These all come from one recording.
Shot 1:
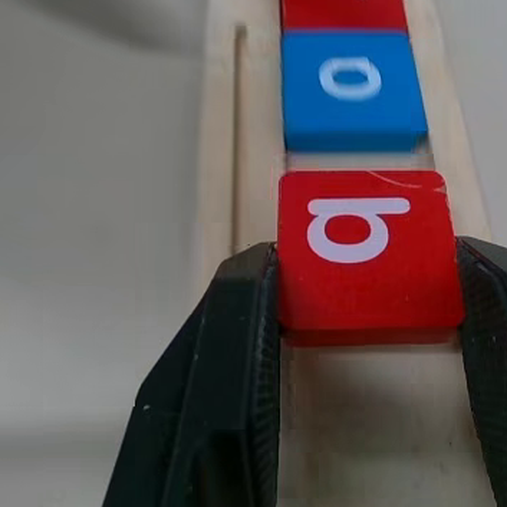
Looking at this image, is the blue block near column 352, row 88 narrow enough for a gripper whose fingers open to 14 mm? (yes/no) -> No.
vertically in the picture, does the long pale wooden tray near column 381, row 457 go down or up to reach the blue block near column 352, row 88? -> Up.
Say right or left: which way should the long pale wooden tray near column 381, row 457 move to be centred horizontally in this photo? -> Left.
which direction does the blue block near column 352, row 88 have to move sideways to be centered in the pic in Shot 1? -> Left.
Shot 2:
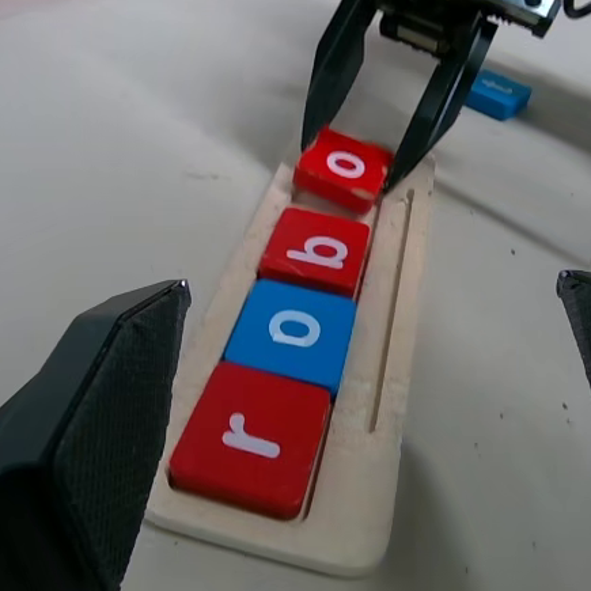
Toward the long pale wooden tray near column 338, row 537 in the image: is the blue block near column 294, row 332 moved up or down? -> Down.
